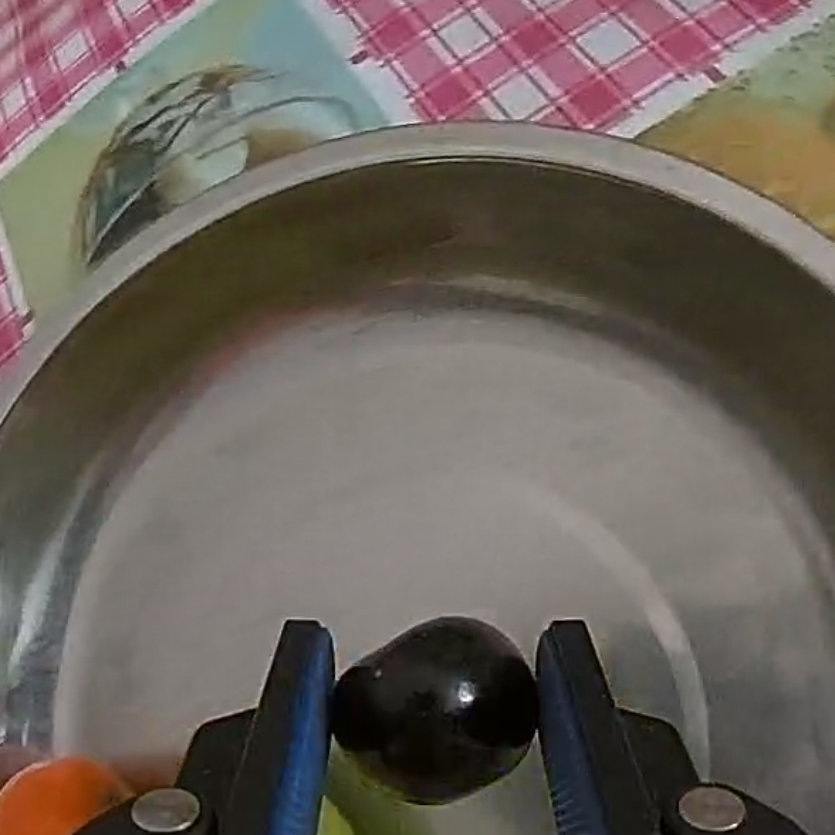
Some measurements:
Question: Determine the vector, in centimetres, from the camera's origin to the dark plum, with components along x forward, y right, z down.
Answer: 10.4, 0.1, 3.5

